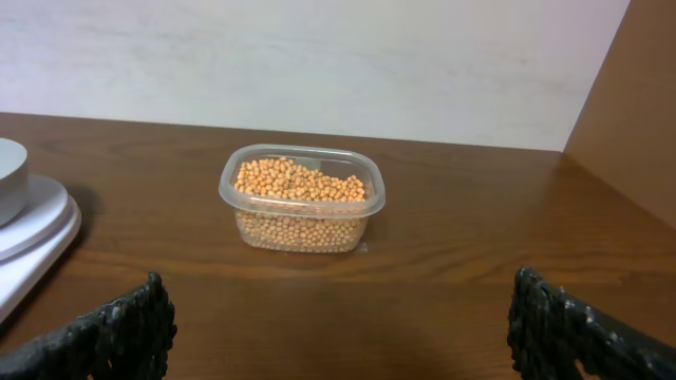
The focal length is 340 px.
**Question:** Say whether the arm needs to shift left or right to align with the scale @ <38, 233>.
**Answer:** Left.

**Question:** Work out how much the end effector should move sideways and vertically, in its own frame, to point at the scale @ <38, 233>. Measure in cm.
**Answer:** Left: 25.1 centimeters, down: 8.2 centimeters.

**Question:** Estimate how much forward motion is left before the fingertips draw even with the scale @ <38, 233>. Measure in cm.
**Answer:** About 17.1 centimeters.

